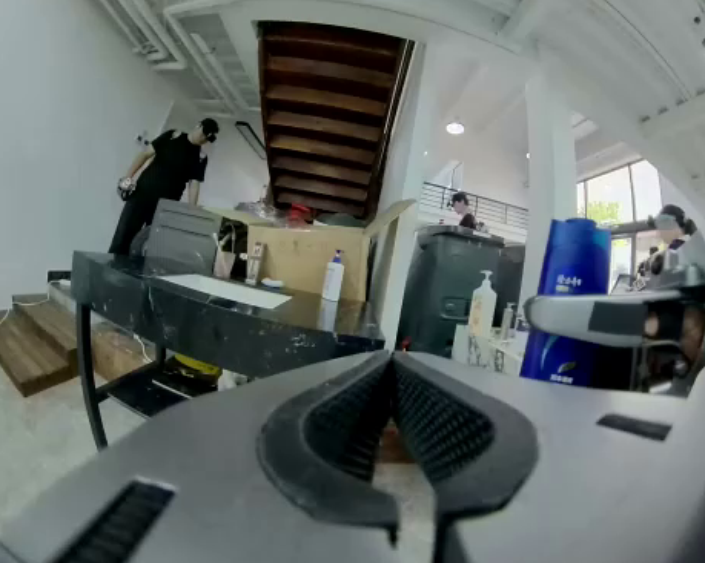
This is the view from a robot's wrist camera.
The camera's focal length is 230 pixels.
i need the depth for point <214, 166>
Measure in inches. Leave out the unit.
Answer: 128.0
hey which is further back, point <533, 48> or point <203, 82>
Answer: point <203, 82>
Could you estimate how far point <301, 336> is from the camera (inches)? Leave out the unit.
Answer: 20.4
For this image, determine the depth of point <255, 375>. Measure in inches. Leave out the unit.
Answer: 20.8
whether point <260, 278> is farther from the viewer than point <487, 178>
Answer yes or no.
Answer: no
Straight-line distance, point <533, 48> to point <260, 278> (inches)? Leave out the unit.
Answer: 97.6
